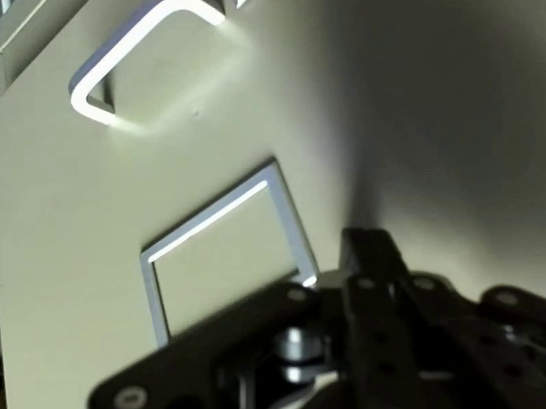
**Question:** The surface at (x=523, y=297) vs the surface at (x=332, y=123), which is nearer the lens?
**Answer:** The surface at (x=523, y=297)

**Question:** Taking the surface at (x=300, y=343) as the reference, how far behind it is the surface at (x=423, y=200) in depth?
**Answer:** 5in

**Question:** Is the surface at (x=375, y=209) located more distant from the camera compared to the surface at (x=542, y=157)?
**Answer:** Yes

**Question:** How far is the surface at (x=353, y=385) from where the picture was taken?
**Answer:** 3in

